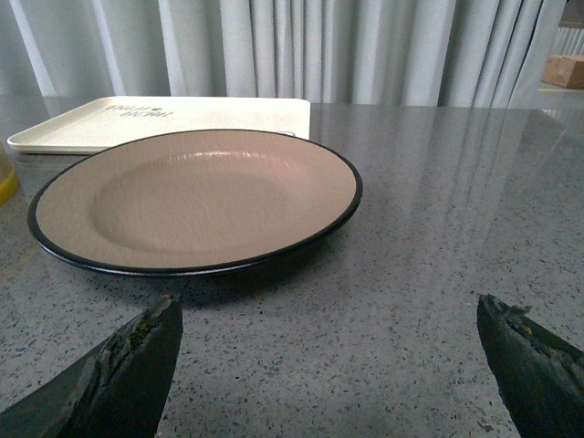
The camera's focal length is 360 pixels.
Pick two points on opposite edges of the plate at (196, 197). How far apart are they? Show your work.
Physical span ≈ 21.3 cm
Edges: (27, 216), (363, 189)
Apparent span = √((363 − 27)² + (216 − 189)²) = 337 px
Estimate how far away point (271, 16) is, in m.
0.632
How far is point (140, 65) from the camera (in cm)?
70.1
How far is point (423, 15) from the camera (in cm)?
61.6
